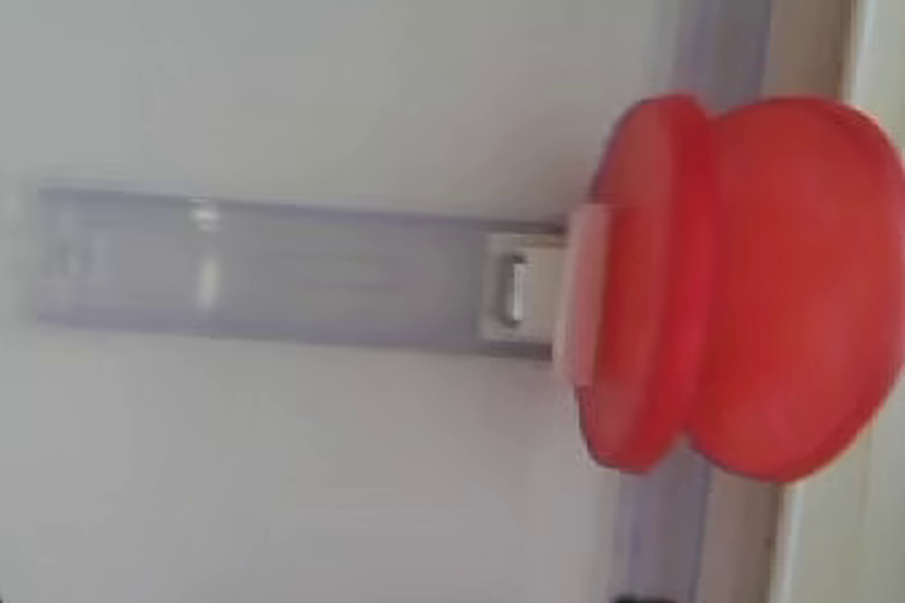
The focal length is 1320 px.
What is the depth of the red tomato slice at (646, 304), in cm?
26.5
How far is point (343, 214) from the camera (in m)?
0.323
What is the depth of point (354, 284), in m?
0.325
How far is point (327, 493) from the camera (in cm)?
33.1
